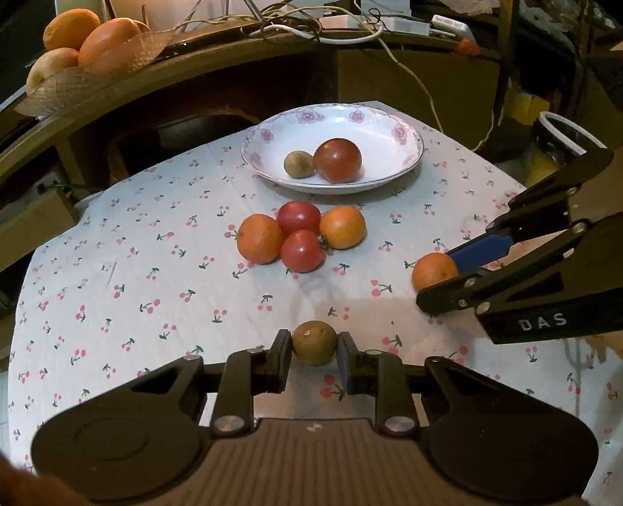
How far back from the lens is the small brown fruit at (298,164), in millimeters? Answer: I'd estimate 252mm.
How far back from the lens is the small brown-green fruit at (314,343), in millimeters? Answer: I'd estimate 143mm.
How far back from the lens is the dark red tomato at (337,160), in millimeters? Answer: I'd estimate 237mm.
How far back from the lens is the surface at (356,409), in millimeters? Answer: I'd estimate 145mm.
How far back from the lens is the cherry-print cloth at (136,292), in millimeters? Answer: I'd estimate 204mm.
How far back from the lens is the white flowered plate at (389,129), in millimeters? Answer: I'd estimate 298mm.
